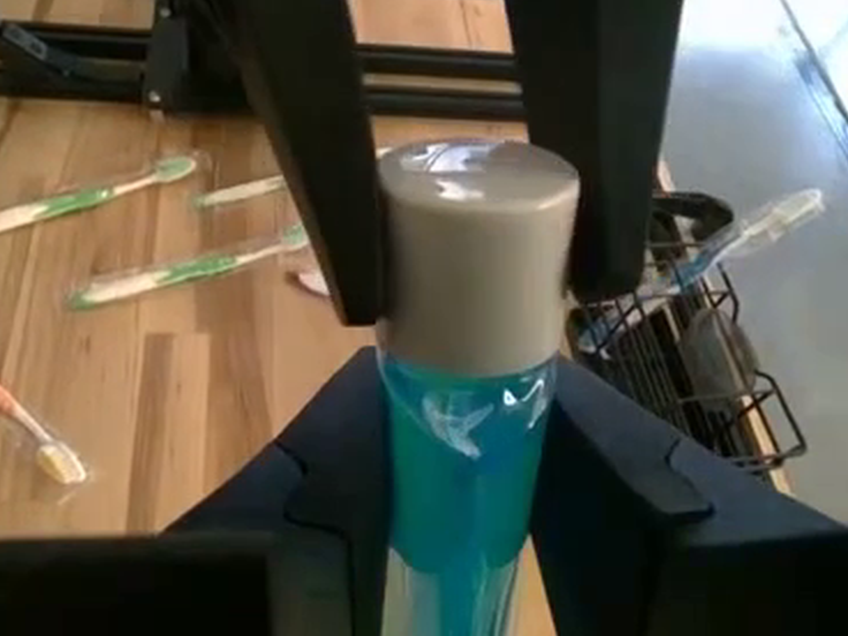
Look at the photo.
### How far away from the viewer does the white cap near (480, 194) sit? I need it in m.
It's roughly 0.075 m from the lens.

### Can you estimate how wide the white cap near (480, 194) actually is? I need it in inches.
roughly 0.7 in

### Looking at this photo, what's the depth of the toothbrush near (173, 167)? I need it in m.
The depth is 0.603 m.

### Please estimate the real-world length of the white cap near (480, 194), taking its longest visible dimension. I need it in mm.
I'd say 27 mm.

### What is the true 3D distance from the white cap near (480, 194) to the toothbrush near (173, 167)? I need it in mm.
I get 562 mm.

